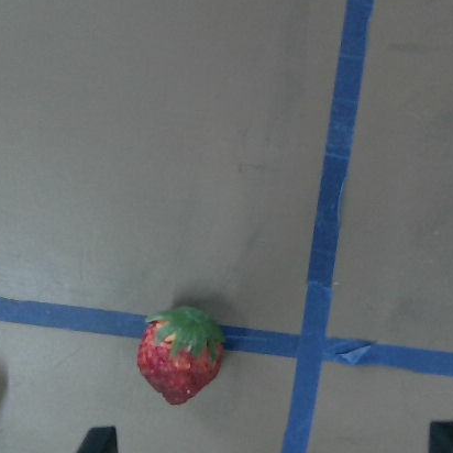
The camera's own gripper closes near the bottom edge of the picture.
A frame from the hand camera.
[INFO] fingertips to the red strawberry at pixel column 179, row 355 along approach axis: 0.7 inches
[INFO] the red strawberry at pixel column 179, row 355 left/right of gripper: left
[INFO] Up/down (gripper camera) from the gripper's centerline to the red strawberry at pixel column 179, row 355: up
